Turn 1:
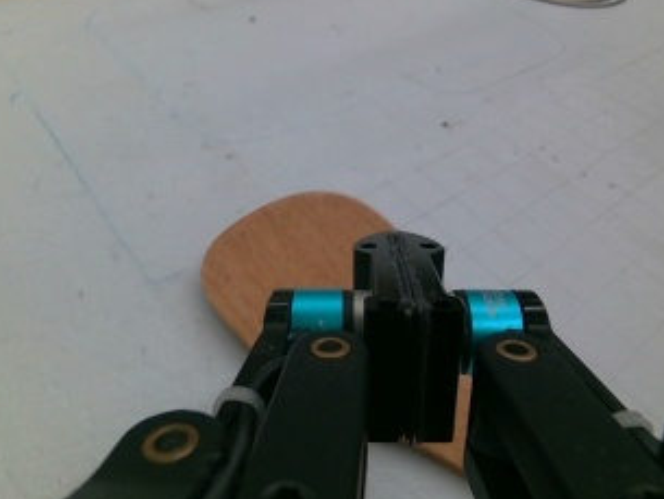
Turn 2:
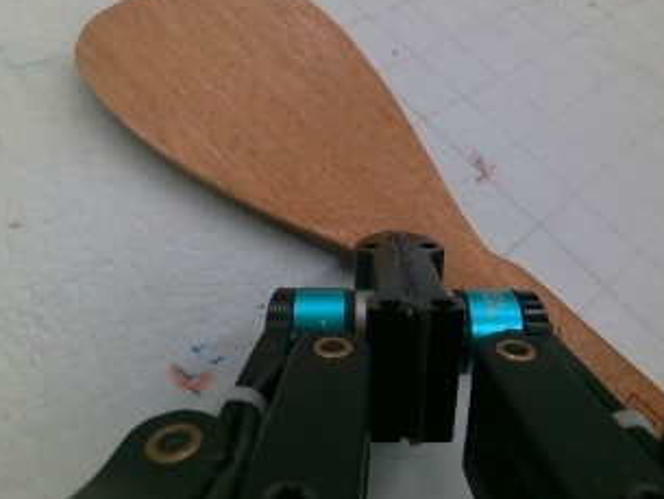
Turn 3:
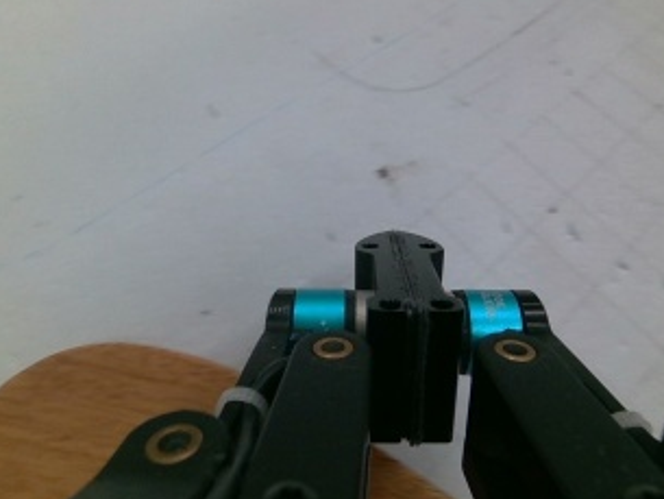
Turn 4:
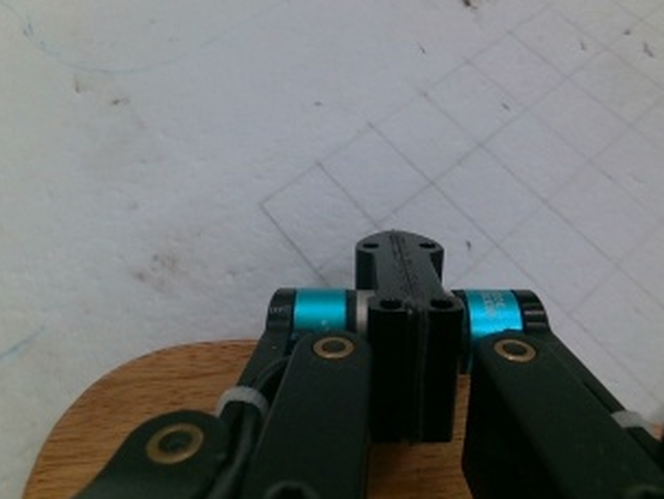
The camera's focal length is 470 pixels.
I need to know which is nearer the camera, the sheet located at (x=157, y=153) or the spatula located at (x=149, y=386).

The spatula.

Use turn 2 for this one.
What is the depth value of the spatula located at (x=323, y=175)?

About 11.2 centimetres.

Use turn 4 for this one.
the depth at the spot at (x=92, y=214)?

About 12.4 centimetres.

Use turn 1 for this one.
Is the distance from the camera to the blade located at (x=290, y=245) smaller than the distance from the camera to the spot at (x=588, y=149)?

Yes.

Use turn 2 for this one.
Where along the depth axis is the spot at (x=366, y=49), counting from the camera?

About 16.2 centimetres.

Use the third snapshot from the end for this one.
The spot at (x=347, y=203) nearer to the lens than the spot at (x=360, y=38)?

Yes.

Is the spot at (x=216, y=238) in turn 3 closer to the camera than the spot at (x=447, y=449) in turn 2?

No.

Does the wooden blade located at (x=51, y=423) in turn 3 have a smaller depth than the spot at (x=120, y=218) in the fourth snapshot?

Yes.

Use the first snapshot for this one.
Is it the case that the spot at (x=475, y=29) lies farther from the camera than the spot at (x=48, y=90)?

Yes.

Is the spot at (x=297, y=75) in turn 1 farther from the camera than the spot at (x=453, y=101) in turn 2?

Yes.

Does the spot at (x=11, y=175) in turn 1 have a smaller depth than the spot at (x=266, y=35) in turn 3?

No.

